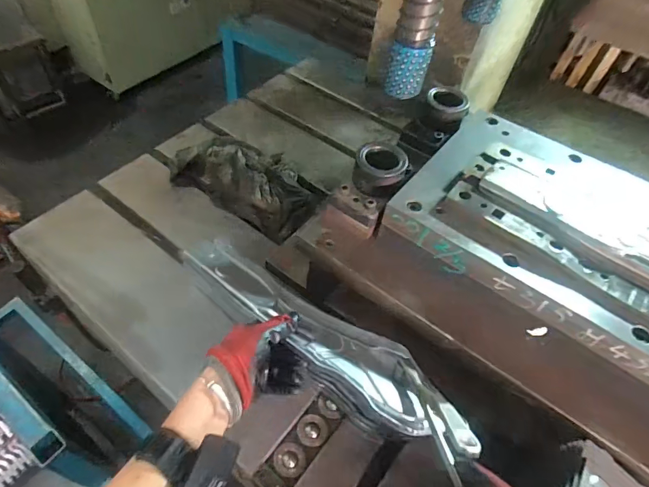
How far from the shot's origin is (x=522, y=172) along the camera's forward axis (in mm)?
594

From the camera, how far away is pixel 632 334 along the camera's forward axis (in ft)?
1.57

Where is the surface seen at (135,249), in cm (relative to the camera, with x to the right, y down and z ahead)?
(-34.2, 1.1, 74.2)

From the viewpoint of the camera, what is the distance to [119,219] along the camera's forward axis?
30.51 inches

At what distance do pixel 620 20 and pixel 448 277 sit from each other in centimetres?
31.8

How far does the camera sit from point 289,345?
516mm

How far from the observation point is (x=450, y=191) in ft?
1.89

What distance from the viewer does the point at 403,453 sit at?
1.924ft

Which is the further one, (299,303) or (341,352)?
(299,303)

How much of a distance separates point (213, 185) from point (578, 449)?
28.51 inches

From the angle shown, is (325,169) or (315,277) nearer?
(315,277)

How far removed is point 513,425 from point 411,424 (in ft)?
0.63

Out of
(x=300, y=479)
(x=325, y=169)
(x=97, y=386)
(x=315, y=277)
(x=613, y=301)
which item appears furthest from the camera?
(x=97, y=386)

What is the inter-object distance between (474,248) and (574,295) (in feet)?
0.39

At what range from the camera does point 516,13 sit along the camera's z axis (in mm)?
1082

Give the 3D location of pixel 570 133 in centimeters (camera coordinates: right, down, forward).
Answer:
(80.1, -35.9, 142.9)

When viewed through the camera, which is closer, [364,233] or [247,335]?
[247,335]

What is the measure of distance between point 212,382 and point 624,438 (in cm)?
47.2

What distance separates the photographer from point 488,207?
0.55 m

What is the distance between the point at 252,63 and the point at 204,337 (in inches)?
68.58

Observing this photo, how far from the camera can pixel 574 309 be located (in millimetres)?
491

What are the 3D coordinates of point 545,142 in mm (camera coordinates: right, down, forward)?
(338, -155, 670)

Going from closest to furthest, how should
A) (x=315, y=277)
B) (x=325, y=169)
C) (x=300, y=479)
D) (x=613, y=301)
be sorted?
(x=613, y=301), (x=300, y=479), (x=315, y=277), (x=325, y=169)
